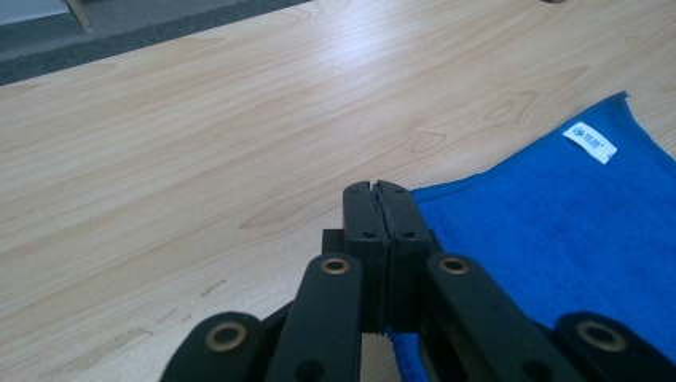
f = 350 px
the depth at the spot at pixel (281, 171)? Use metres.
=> About 0.226 m.
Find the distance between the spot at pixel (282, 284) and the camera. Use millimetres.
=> Estimated at 190 mm.
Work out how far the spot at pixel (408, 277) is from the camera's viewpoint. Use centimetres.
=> The spot at pixel (408, 277) sits about 8.1 cm away.
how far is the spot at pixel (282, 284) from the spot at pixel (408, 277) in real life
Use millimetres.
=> 122 mm or so.
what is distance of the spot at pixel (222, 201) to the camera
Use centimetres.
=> Depth: 21.2 cm.
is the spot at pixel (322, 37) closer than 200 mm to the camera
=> no
